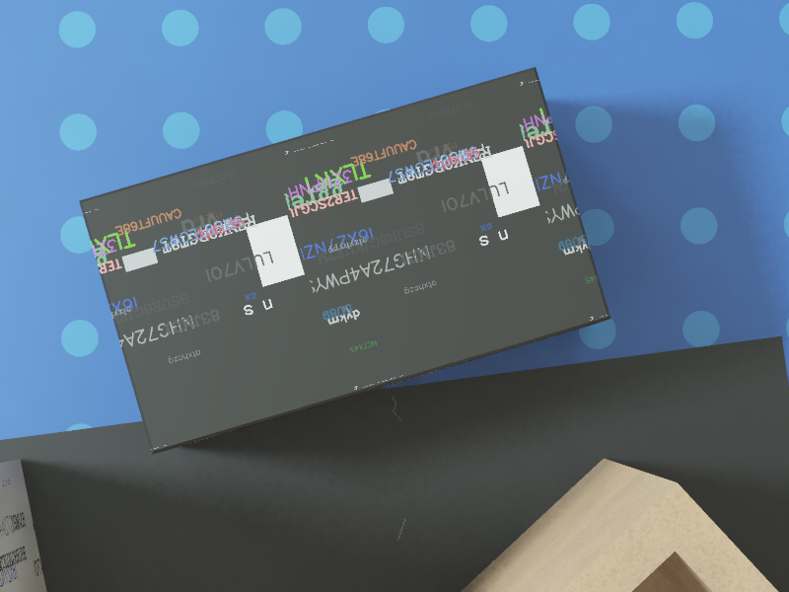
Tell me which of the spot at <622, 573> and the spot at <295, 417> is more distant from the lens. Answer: The spot at <295, 417>.
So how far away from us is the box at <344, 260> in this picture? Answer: 58.7 cm.
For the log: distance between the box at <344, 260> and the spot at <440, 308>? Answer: 2.9 cm.
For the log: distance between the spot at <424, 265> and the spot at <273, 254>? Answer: 4.2 cm.
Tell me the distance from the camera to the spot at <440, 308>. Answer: 58.7 cm.
